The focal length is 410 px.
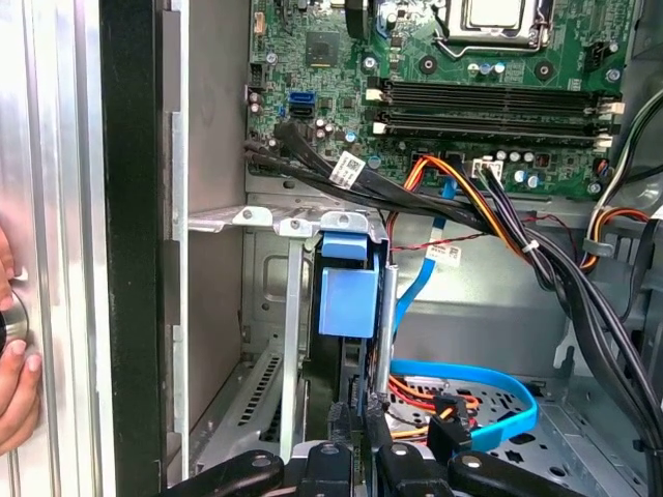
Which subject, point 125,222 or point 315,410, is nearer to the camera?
point 125,222

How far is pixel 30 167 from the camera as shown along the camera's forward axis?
0.323 meters

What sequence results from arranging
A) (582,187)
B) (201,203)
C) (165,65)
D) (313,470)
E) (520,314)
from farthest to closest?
(520,314) > (582,187) > (201,203) > (165,65) > (313,470)

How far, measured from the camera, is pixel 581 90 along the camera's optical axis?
0.263 meters

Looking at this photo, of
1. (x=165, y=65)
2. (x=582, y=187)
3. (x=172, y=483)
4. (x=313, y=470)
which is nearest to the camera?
(x=313, y=470)

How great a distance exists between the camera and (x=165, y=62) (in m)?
0.135

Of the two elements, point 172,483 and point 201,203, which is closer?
point 172,483

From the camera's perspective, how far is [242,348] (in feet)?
1.061

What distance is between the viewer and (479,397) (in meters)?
0.303

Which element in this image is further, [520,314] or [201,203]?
[520,314]

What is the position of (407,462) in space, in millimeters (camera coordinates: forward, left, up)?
(105, -20, -53)

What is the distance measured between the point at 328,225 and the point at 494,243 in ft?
0.647

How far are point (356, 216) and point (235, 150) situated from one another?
0.149 m

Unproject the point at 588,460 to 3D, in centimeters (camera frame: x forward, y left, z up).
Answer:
(23.6, -15.0, -12.0)

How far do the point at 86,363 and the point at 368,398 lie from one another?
0.296 m

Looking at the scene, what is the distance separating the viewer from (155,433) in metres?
0.154

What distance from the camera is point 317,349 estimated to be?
16.6 cm

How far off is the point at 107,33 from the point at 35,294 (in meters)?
0.297

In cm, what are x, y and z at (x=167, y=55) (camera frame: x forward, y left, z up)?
(13.4, 5.4, 6.6)

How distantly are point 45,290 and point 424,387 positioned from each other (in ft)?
1.050

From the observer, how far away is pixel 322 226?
5.95 inches

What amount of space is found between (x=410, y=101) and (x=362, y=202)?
0.279 ft

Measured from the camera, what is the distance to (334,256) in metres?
0.151
